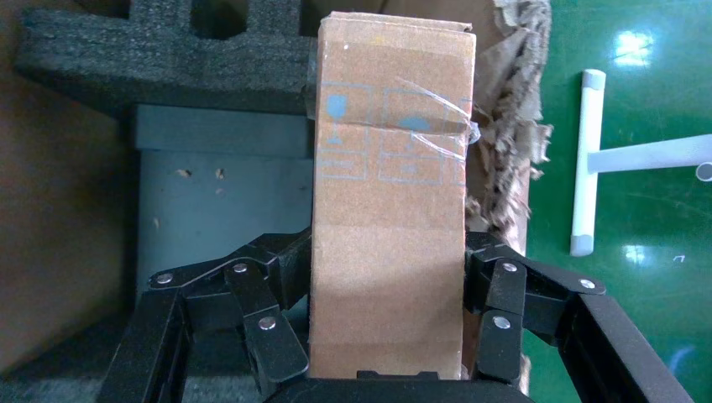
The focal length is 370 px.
Along the camera's viewing axis, how much farther is the point at (x=614, y=229) than the point at (x=367, y=240)? Use inches. A rough figure will do.
Around 13 inches
Tell me how far into the scene the point at (x=630, y=196) sits, measured from the camera. Use inches. A rough figure will do.
Around 18 inches
what is distance between the point at (x=636, y=292) and the cardboard box at (x=390, y=202)
Use inches. A rough figure will do.
Around 19 inches
Work out how far the point at (x=630, y=196) is from the point at (x=565, y=241). Use inches. A rough figure will do.
Around 4 inches
What's the range from the camera to the cardboard box at (x=390, y=202)? Use inches. A rough figure will do.
Around 5 inches
Say the depth of the point at (x=642, y=297). Use inches. A rough figure will do.
Around 18 inches
